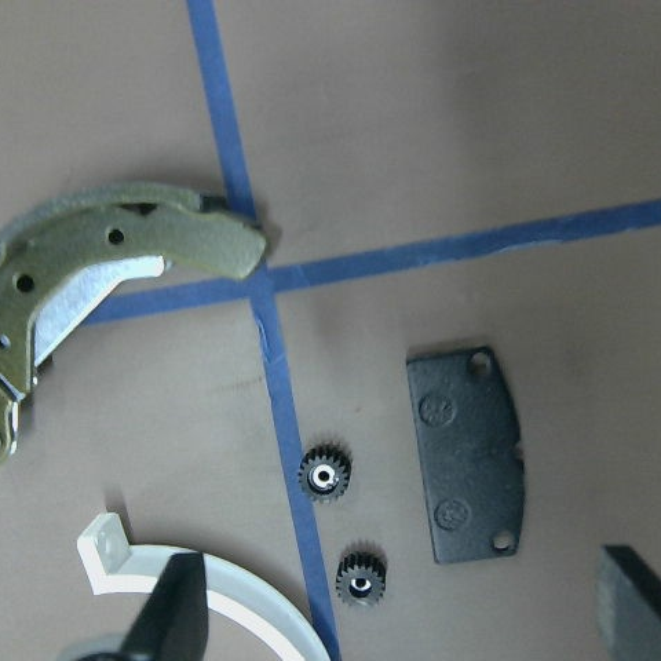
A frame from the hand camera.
The distance separating the gear at column 360, row 572 from the fingertips is 12 centimetres.
